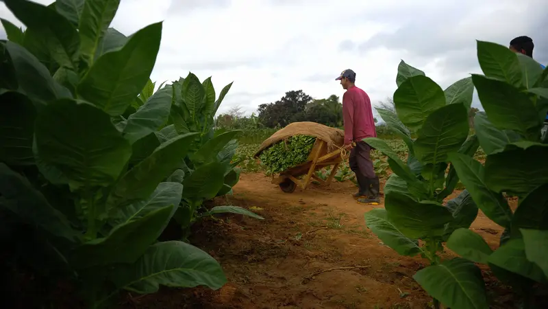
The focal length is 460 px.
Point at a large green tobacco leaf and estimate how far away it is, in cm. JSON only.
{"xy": [169, 268], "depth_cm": 254.9}
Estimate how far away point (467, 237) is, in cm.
258.7
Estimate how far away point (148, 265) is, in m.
2.544
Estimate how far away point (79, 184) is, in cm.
237.8
